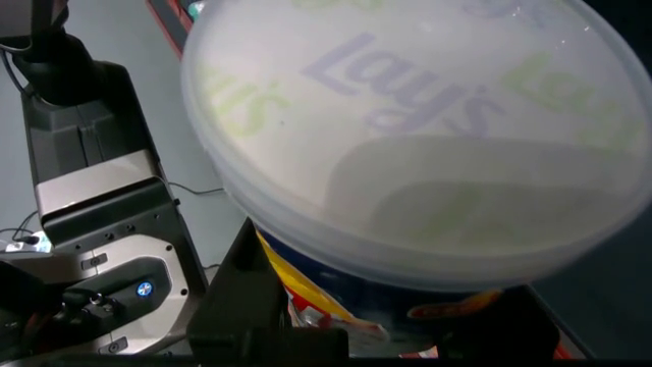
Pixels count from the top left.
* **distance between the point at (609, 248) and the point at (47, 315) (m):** 0.487
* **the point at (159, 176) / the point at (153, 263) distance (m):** 0.119
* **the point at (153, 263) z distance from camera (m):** 0.406
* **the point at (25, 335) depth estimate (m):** 0.306
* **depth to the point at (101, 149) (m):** 0.459
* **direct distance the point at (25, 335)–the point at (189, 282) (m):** 0.146
